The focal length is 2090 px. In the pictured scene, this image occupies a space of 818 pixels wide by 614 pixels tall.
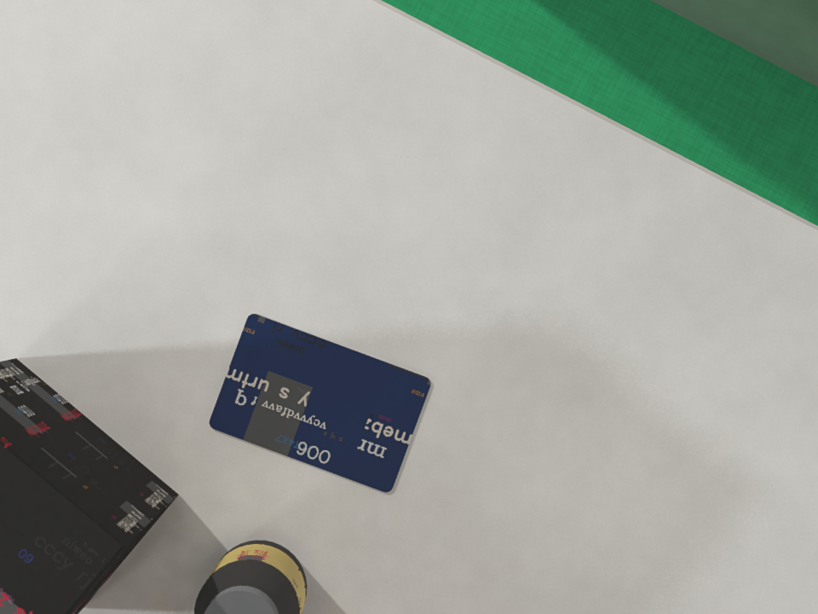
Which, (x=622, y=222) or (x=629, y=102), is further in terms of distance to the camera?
(x=629, y=102)

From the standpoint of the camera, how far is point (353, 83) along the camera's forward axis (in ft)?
3.008

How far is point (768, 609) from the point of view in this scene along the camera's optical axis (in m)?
0.920

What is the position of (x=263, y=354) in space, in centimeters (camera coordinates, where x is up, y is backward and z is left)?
(-2.1, -91.8, 6.4)

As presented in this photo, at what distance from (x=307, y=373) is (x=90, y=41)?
174mm

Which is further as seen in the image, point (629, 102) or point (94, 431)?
point (629, 102)

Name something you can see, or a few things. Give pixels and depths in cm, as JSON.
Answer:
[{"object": "card", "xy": [319, 402], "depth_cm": 91.8}]

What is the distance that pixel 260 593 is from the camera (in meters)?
0.818

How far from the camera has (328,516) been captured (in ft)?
3.017

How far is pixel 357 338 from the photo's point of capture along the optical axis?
0.918 metres

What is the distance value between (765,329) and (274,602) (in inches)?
9.94

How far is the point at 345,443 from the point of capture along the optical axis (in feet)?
3.012

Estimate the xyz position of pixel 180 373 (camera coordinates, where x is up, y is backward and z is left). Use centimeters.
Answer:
(-2.9, -91.9, 10.1)

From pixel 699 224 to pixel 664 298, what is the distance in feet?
0.118

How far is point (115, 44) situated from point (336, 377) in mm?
175

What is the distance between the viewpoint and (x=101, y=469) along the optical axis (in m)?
0.837

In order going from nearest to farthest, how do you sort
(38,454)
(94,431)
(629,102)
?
(38,454) → (94,431) → (629,102)

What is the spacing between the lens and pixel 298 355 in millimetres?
918
